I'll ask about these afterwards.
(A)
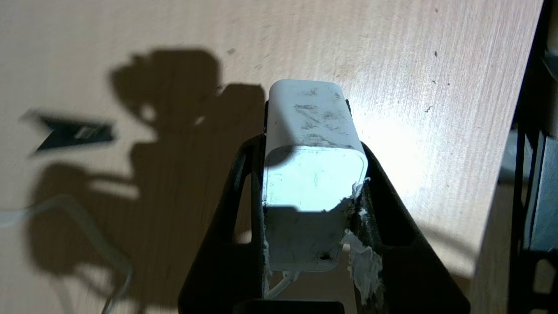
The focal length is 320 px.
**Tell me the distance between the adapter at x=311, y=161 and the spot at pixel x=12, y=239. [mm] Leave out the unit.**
279

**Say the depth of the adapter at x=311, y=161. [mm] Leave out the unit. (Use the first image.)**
90

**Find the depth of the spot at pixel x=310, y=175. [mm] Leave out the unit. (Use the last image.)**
92

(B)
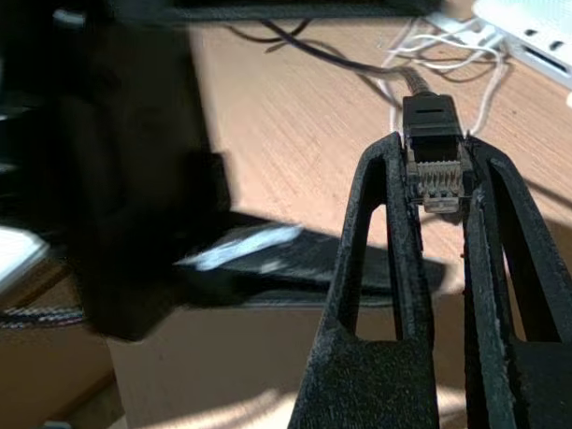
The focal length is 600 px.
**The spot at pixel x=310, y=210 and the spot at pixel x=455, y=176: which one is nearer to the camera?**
spot at pixel x=455, y=176

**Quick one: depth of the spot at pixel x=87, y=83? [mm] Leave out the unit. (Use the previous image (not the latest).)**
240

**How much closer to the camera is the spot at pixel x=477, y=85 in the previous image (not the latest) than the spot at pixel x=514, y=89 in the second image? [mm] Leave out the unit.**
245

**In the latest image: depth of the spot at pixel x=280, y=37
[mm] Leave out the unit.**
706

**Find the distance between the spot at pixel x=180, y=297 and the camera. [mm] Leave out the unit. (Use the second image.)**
190

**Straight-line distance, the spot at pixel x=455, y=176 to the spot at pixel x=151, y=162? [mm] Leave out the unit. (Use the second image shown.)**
100

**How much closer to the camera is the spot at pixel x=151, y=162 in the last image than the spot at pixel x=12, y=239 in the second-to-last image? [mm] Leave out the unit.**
70

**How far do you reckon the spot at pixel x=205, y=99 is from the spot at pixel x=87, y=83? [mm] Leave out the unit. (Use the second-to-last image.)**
90

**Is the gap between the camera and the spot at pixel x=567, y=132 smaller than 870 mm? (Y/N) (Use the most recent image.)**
Y

